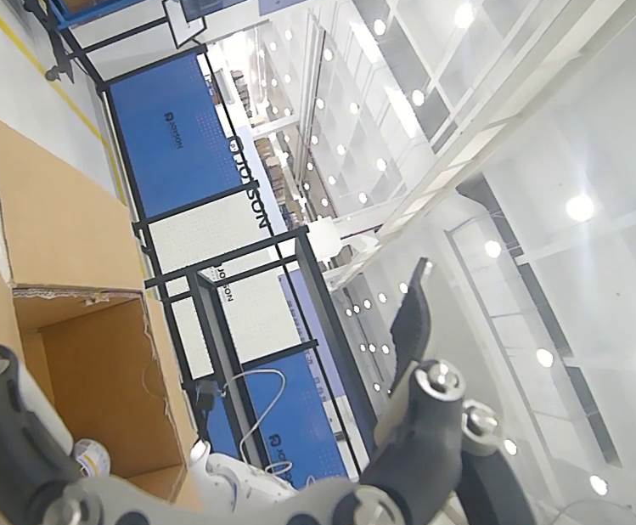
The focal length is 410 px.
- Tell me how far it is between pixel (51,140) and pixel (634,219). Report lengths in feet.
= 18.3
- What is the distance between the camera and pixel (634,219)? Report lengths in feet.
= 16.0
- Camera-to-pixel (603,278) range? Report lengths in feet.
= 16.6
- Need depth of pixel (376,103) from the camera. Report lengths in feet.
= 17.0
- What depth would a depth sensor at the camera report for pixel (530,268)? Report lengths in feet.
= 18.2
